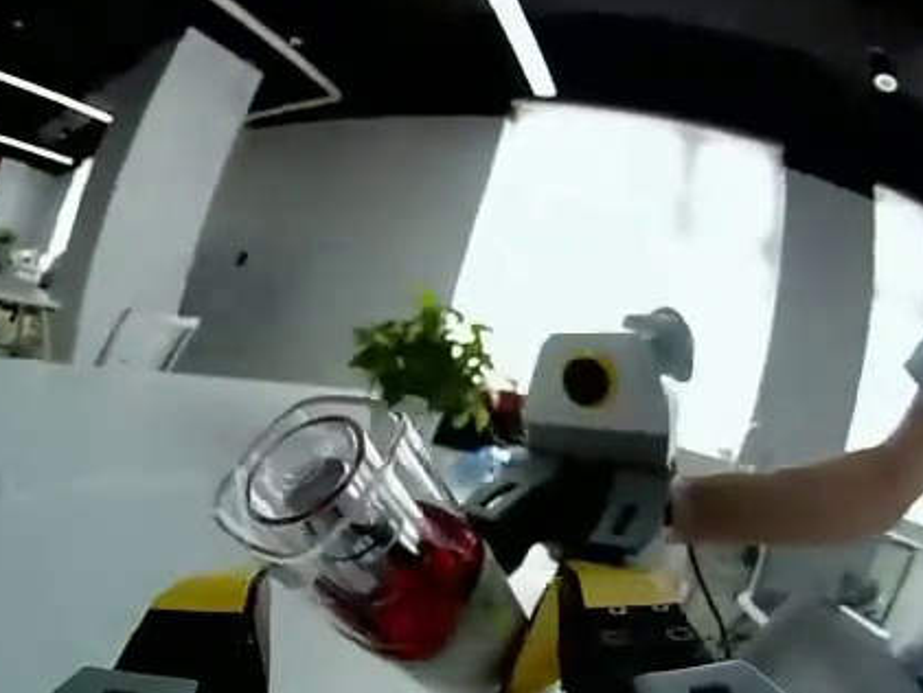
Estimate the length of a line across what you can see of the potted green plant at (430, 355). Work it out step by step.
True size ≈ 32.5 cm
Opposite edges: (356, 330), (485, 375)
Apparent size = √((485 - 356)² + (375 - 330)²) = 137 px
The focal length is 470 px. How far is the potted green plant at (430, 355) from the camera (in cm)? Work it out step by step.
Distance from the camera = focal length × true size / apparent size = 470 × 32.5 / 137 = 111.5 cm
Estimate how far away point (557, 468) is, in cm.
21.4
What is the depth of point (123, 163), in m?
2.033
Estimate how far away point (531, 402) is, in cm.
22.7
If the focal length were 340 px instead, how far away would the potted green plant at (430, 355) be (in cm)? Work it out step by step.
Distance from the camera = focal length × true size / apparent size = 340 × 32.5 / 137 = 80.7 cm
